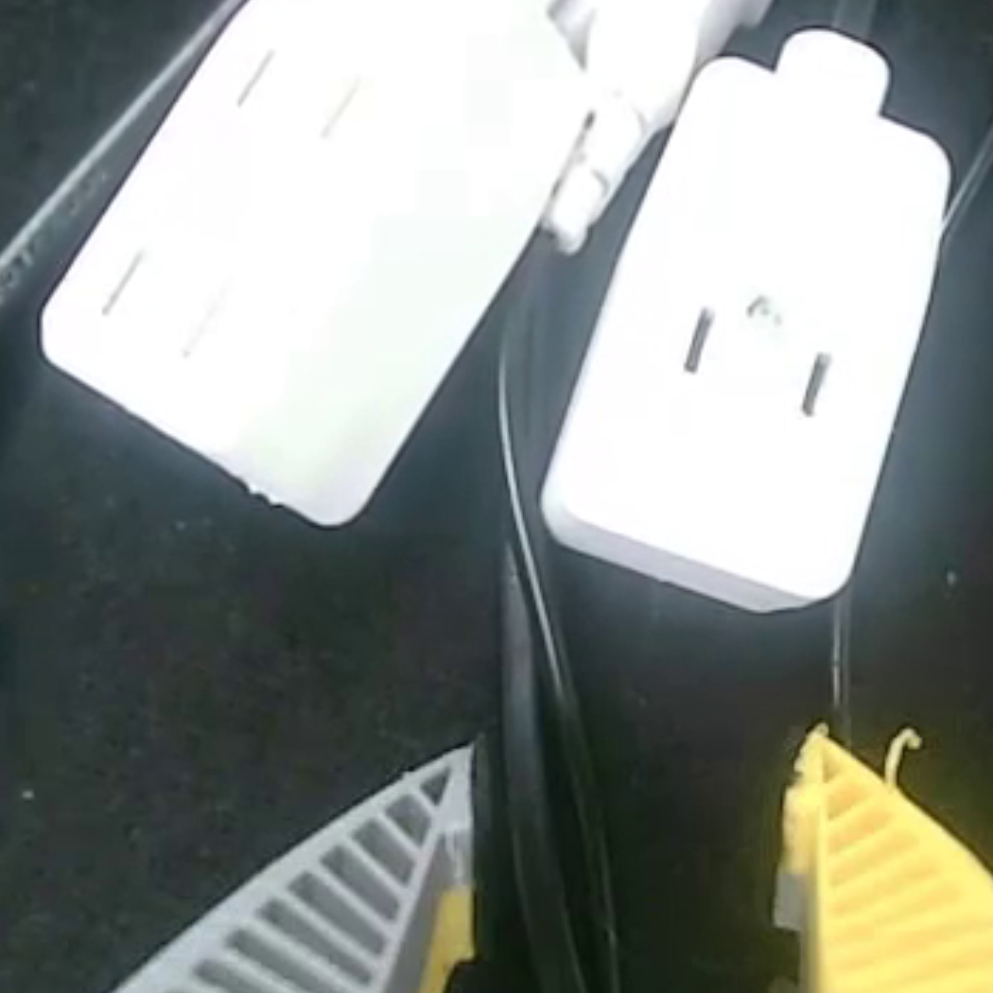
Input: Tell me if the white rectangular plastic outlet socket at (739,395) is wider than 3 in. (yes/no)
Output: No.
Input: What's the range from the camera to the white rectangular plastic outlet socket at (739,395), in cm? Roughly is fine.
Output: 12
